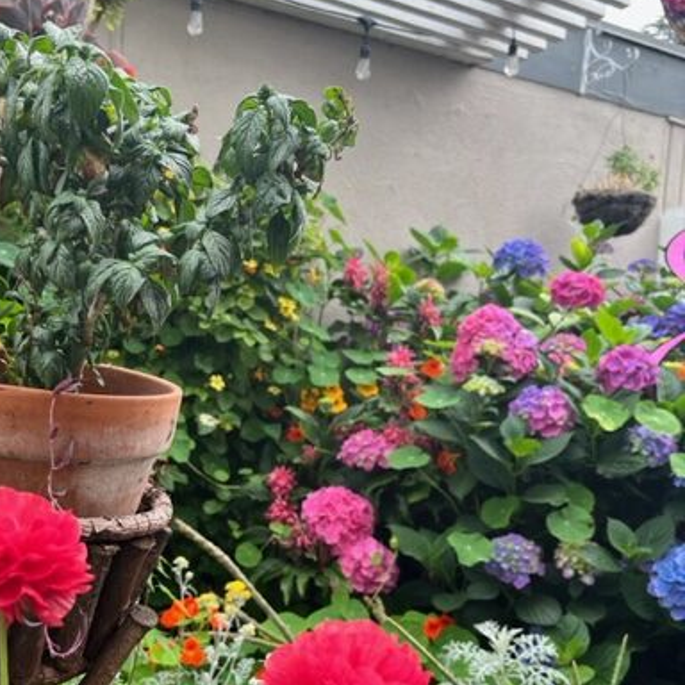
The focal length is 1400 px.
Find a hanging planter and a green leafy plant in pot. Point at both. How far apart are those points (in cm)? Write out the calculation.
Hanging planter: pixel (614, 209), depth ≈ 426.9 cm
Green leafy plant in pot: pixel (88, 270), depth ≈ 116.1 cm
Offset across the image ≈ 134.1 cm
Depth offset = 426.9 - 116.1 = 310.8 cm
Total distance = √(offset across the image² + depth offset²) = √(134.1² + 310.8²) = 338.5 cm
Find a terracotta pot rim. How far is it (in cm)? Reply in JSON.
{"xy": [38, 391], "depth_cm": 118.2}
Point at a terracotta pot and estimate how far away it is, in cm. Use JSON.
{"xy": [29, 434], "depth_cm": 118.2}
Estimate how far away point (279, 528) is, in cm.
278.1
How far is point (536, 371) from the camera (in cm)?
267.5
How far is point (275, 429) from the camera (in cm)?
310.7
